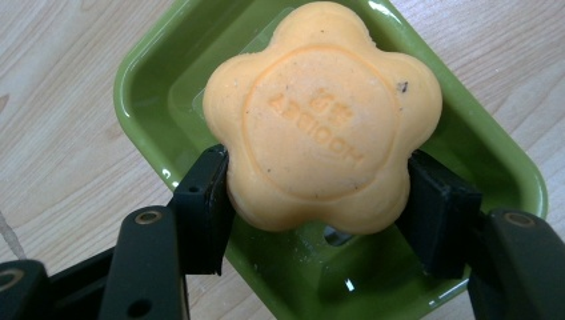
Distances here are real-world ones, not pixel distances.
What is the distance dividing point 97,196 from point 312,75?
0.138 m

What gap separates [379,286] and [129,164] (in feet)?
0.413

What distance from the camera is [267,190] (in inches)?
2.56

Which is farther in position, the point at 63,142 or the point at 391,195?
the point at 63,142

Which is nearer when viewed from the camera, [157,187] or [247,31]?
[247,31]

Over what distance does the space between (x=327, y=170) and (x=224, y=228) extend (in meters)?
0.036

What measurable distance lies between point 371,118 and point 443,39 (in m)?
0.073

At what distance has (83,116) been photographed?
5.68 inches

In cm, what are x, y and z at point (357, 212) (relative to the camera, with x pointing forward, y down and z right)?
(6.6, 1.2, 1.7)

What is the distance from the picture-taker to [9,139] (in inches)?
6.08

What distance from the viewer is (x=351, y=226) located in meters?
0.068

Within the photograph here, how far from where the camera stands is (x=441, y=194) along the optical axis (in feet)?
0.221

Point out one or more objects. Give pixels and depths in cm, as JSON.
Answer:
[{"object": "green soap dish", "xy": [145, 86], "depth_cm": 9.7}, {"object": "orange flower-shaped soap", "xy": [320, 120], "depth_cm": 6.2}]

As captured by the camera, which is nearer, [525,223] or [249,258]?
[525,223]

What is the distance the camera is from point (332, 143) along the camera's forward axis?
62 millimetres

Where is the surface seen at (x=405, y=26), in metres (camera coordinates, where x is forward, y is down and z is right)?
(0.081, -0.038, 0.035)

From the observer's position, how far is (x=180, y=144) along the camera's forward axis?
0.105 m

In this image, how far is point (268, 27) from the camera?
0.108m
